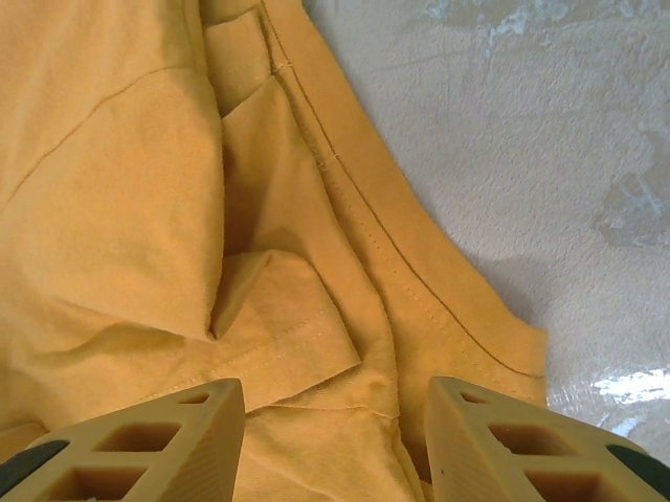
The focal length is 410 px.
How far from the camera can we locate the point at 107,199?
156mm

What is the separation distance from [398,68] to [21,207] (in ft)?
0.55

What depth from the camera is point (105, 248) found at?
159 mm

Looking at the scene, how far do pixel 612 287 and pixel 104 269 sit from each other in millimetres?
179

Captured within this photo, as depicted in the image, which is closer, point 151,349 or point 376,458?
point 376,458

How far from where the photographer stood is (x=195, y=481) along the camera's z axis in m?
0.07

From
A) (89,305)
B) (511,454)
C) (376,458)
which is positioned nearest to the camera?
(511,454)

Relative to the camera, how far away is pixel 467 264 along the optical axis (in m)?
0.14

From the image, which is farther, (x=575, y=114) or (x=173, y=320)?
(x=173, y=320)

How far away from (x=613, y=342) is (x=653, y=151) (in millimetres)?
59

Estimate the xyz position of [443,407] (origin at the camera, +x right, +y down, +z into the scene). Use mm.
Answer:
(22, 31, 81)

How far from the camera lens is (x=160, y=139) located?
144 millimetres

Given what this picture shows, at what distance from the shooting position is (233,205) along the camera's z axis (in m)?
0.15

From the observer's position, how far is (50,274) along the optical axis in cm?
17.0

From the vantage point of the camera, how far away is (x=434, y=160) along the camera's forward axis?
139mm

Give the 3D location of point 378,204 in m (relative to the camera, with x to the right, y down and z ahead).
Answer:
(0.016, -0.016, 0.146)

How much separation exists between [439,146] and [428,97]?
0.02 m
